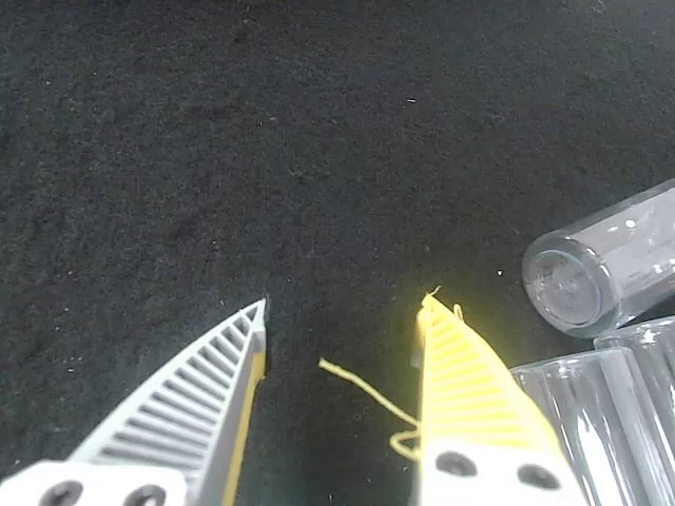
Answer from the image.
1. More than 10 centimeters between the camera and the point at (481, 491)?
no
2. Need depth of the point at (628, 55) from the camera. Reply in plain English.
Around 28.0 centimeters.
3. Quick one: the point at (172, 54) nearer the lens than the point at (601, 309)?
no
